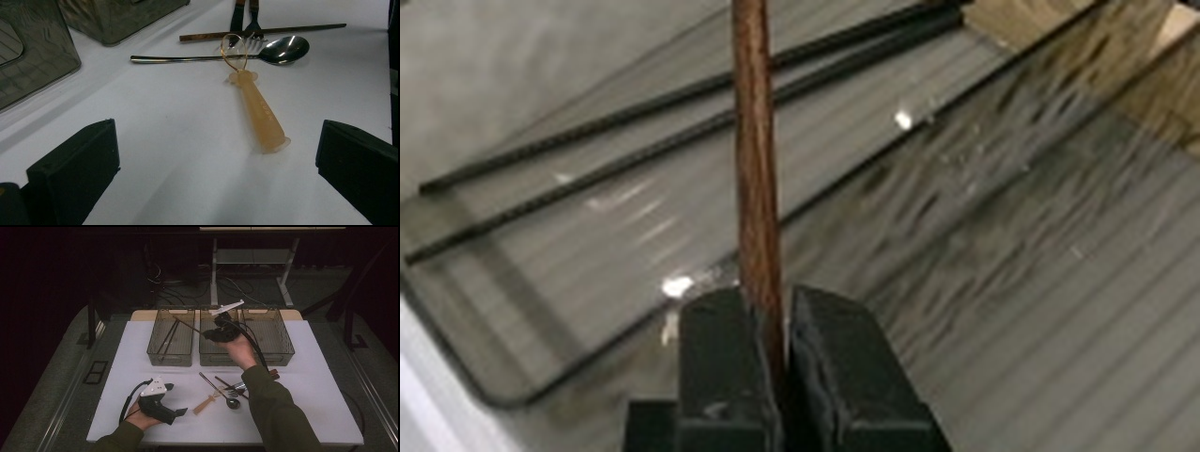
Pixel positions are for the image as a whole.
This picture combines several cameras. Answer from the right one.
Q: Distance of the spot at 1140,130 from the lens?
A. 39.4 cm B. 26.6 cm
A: B.
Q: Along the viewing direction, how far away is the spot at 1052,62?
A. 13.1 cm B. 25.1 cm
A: B.
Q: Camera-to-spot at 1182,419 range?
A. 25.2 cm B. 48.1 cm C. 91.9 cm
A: A.
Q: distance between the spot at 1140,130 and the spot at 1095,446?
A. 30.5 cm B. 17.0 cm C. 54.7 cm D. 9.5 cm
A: D.
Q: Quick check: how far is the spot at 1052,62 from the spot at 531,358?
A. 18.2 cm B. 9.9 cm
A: A.
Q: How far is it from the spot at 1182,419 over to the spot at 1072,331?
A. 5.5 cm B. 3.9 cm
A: B.
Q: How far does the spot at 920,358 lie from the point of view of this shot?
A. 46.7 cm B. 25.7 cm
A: B.
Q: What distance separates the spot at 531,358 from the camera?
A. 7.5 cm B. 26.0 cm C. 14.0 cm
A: B.
